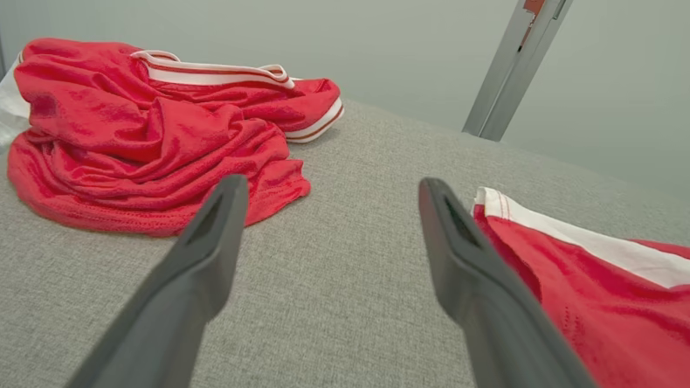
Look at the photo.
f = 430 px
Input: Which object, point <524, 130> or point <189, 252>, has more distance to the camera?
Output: Point <524, 130>
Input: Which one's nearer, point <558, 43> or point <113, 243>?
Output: Point <113, 243>
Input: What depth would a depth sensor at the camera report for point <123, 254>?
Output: Approx. 23 cm
